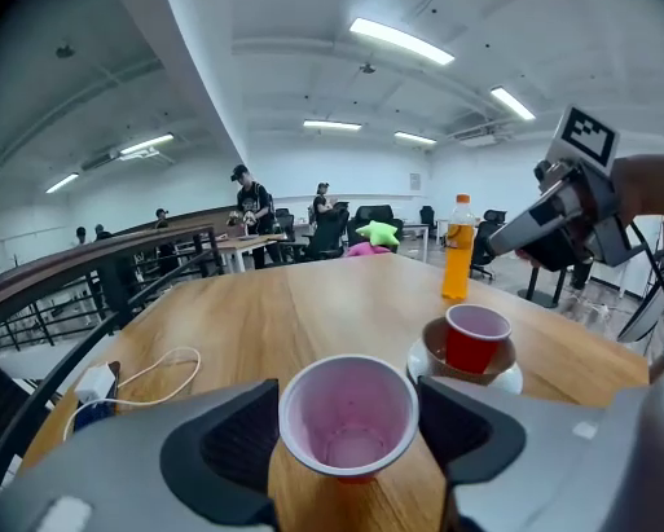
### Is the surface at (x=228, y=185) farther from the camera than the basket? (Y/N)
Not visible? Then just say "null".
null

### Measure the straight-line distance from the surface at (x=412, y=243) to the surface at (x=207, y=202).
They're about 5.93 metres apart.

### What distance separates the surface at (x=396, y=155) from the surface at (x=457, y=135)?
Looks like 2.10 metres.

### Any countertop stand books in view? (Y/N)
N

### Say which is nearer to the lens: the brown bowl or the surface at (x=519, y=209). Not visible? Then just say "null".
The brown bowl is in front.

